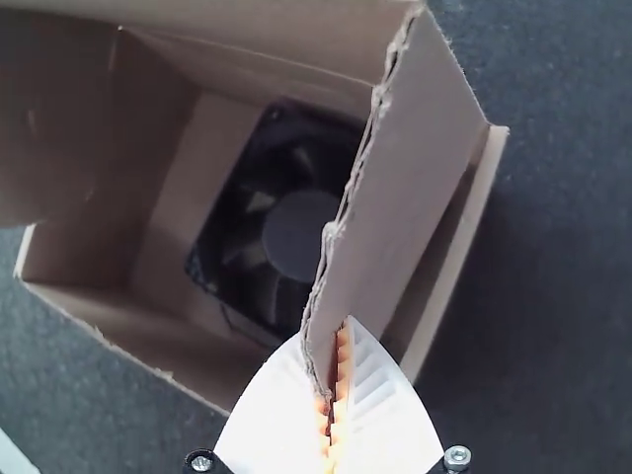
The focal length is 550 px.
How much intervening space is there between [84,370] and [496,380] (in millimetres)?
235

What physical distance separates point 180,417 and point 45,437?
0.385 feet

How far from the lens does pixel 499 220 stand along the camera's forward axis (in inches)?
9.79

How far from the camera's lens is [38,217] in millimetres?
207

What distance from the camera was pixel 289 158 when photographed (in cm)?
24.2

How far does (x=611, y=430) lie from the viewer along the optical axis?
22.1 cm

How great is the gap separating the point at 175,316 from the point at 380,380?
0.578 ft

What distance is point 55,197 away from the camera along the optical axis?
0.215 m

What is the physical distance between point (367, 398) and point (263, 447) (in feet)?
0.088

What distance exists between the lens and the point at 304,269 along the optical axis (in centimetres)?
23.2

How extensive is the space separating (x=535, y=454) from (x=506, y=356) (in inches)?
2.13

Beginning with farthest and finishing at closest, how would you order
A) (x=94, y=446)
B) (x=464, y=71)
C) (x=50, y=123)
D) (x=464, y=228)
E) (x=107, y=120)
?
(x=94, y=446) → (x=464, y=71) → (x=107, y=120) → (x=50, y=123) → (x=464, y=228)

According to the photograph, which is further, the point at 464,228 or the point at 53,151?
the point at 53,151

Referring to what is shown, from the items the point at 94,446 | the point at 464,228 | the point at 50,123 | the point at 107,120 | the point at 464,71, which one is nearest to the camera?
the point at 464,228

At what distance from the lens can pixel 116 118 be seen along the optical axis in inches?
9.22

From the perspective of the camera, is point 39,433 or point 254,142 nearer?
point 254,142

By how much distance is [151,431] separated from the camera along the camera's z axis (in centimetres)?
28.0

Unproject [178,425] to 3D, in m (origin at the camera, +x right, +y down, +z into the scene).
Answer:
(-0.080, 0.097, 0.276)

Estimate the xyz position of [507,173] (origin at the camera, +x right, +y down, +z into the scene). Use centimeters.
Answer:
(8.9, -3.7, 25.0)

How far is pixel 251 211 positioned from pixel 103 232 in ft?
0.257

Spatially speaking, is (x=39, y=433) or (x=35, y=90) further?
(x=39, y=433)

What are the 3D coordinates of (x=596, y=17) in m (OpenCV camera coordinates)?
(0.156, -0.133, 0.245)

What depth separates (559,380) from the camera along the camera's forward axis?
0.762ft
